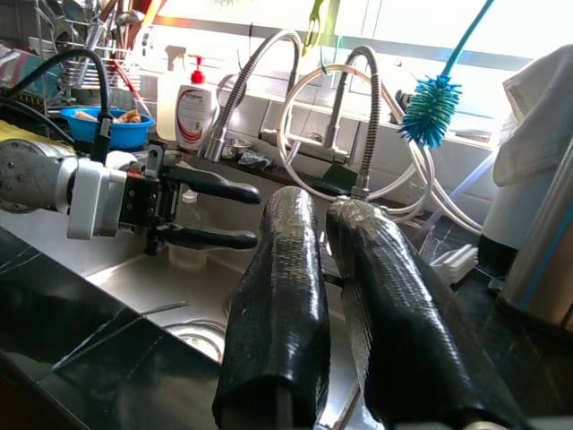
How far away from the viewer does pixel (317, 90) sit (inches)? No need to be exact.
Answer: around 26 inches
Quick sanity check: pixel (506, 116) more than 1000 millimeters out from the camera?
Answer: nope
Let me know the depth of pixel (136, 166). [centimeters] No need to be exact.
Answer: around 30 centimeters
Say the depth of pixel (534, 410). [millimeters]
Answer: around 247 millimeters
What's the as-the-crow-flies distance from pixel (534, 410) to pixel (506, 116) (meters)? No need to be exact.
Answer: around 0.44 meters
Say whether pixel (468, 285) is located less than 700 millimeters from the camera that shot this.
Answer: yep
